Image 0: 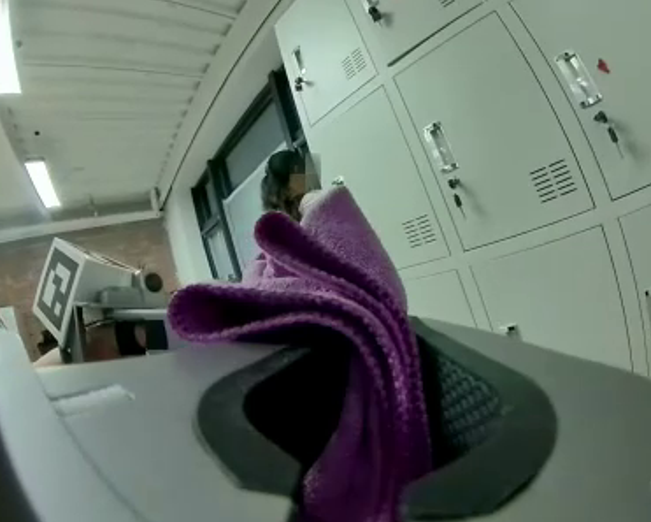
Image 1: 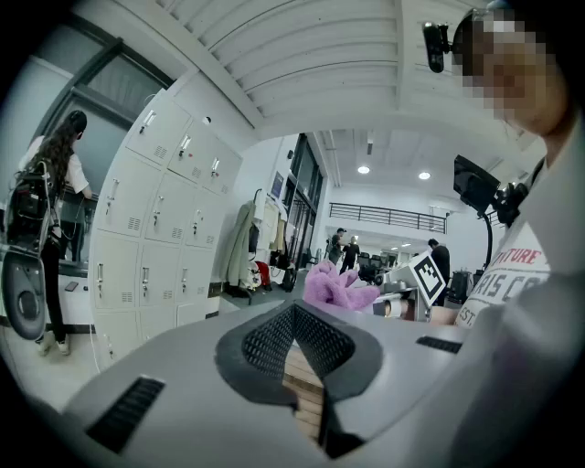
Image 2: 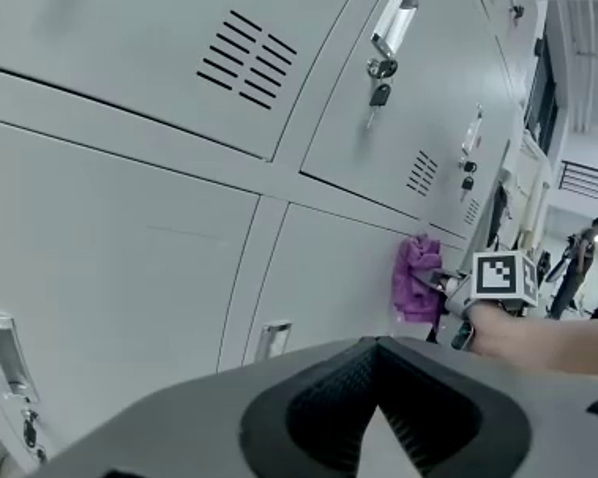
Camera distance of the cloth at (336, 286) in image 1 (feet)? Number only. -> 0.4
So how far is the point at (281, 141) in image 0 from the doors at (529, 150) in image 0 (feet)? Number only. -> 7.2
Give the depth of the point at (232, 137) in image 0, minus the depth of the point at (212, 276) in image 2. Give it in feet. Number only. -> 8.3
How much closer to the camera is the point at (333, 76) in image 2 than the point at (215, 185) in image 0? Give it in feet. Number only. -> 9.9
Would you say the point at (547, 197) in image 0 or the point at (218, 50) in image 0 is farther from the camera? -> point at (218, 50) in image 0
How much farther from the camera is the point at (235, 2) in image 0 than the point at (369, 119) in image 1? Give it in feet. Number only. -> 0.8
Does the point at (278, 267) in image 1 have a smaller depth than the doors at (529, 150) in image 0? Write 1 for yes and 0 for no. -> 0
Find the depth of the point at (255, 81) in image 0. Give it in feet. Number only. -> 6.5
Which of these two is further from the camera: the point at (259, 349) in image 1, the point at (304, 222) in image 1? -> point at (304, 222) in image 1
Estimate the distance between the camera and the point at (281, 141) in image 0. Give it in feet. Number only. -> 7.2
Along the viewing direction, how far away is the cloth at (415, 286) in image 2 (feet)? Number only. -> 1.2
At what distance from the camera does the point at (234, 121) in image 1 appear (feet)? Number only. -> 4.8
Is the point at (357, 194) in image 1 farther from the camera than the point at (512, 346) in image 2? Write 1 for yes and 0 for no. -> 1
